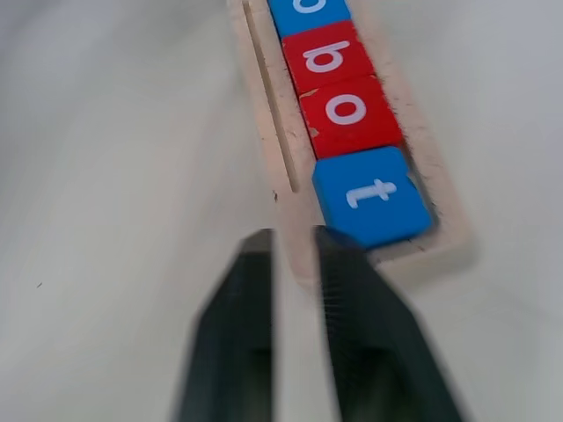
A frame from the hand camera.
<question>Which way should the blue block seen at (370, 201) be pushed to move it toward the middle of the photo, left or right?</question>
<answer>Left.</answer>
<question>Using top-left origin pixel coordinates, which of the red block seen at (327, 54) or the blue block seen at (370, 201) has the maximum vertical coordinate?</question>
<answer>The blue block.</answer>
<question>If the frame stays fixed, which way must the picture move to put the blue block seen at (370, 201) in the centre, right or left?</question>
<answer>Left.</answer>
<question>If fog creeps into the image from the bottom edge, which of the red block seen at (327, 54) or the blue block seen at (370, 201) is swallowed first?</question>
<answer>The blue block.</answer>
